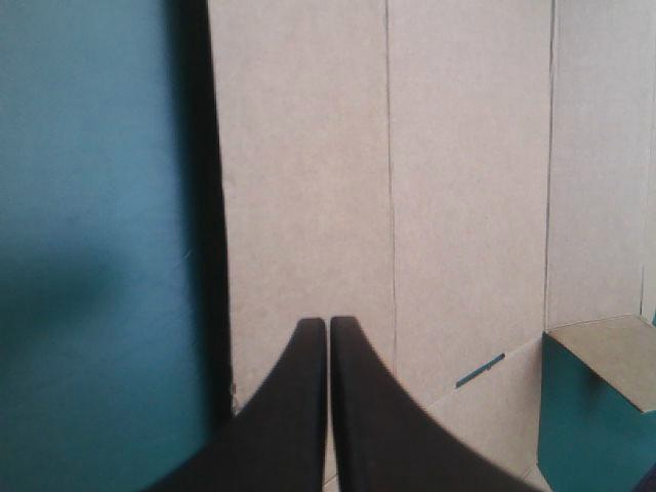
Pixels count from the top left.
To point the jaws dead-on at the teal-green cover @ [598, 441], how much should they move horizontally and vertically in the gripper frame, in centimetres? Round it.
You'd move 24 cm to the right and 26 cm down.
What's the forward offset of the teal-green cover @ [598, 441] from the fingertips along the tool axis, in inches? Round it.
About 9 in, forward only.
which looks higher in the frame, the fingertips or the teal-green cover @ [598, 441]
The fingertips are higher in the frame.
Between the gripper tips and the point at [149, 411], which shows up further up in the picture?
In the picture, the gripper tips appear further up.
